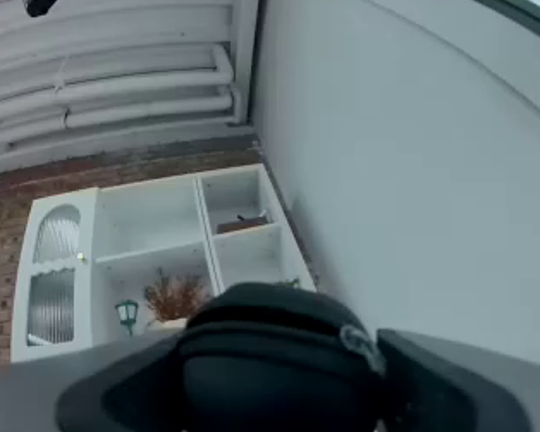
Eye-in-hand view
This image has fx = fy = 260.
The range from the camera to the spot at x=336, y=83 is 79.7 cm.
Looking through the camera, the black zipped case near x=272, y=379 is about 7.8 cm away.
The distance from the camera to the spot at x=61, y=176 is 133.8 cm.
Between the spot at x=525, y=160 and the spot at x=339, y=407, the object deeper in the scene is the spot at x=525, y=160.
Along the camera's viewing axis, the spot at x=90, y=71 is 134.4 cm out.
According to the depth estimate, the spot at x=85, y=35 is 117.5 cm from the camera.
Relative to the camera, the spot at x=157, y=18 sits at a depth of 126.9 cm.
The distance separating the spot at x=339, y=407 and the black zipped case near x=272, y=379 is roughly 2.7 cm.
